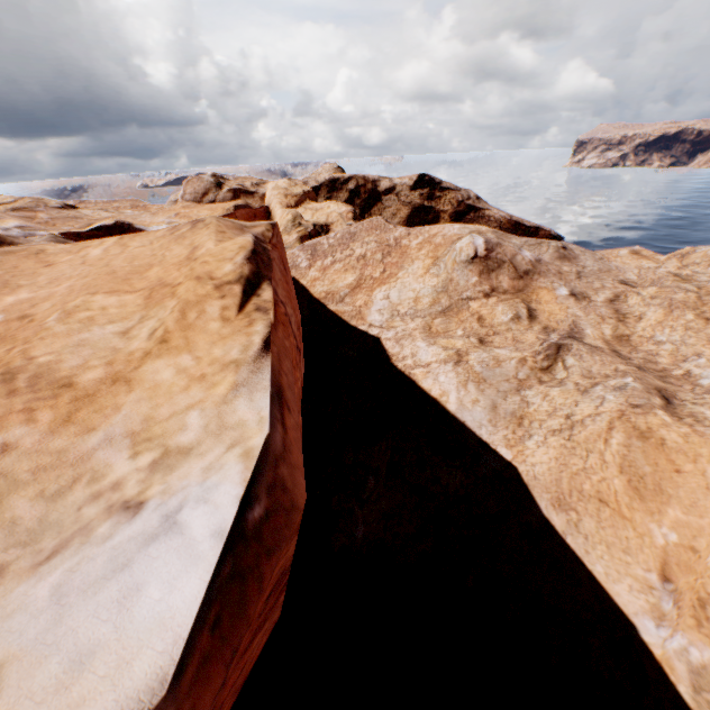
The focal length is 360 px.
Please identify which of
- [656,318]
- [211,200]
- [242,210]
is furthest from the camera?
[211,200]

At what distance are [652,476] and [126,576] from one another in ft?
42.3

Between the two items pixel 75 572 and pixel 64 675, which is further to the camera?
pixel 75 572

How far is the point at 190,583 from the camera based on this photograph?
2389 millimetres

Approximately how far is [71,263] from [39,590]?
6.59m

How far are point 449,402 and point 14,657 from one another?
535 inches

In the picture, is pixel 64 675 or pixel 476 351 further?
pixel 476 351

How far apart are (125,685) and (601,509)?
1202 cm

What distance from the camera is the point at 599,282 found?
19.0 m

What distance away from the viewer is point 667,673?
321 inches

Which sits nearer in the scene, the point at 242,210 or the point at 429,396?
the point at 429,396

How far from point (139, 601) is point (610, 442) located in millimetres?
12793

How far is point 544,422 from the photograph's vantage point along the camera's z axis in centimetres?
1277

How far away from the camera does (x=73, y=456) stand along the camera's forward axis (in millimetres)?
3606

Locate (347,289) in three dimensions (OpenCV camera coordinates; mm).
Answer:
(-474, -4274, 23306)

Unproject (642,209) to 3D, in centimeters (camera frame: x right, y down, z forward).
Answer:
(5494, -2789, 6906)

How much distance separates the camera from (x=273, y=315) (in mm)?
5384

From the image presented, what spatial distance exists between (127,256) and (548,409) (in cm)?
1358

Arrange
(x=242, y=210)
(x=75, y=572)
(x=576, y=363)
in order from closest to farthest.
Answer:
1. (x=75, y=572)
2. (x=576, y=363)
3. (x=242, y=210)

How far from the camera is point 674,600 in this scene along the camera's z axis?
8.70 m

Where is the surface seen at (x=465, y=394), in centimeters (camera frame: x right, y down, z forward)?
(447, 160, 1453)

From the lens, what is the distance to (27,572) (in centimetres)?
271

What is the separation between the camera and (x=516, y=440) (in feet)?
41.7
